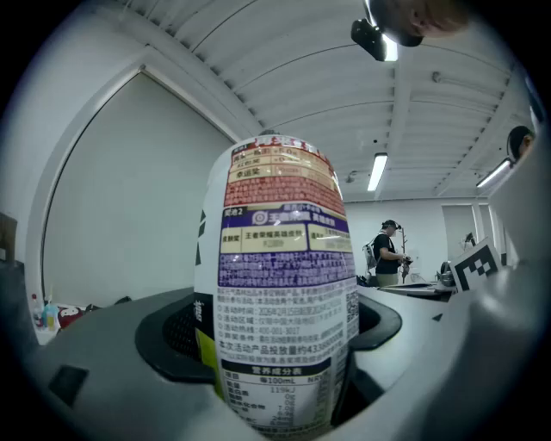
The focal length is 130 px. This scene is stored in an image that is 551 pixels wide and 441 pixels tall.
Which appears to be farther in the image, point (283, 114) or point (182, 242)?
point (283, 114)

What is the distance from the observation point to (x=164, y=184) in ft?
3.19

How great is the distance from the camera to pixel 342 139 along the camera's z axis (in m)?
1.80

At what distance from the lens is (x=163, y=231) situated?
38.04 inches

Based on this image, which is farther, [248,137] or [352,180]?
[352,180]

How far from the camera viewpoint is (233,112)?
54.48 inches

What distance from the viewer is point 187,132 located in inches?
43.84

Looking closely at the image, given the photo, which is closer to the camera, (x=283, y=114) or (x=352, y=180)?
(x=283, y=114)

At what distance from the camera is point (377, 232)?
3039mm

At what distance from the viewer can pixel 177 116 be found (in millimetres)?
984

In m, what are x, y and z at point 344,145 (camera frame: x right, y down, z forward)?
(1.199, -1.293, 1.927)

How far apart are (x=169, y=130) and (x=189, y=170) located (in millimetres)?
484

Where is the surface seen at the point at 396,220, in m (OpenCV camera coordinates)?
(3.373, -0.002, 2.867)

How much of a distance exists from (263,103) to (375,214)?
3.79 m

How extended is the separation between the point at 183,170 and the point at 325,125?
197.2cm

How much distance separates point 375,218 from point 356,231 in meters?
0.68

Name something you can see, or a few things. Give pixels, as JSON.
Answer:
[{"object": "bottle", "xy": [280, 293]}]

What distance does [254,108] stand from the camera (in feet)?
4.90
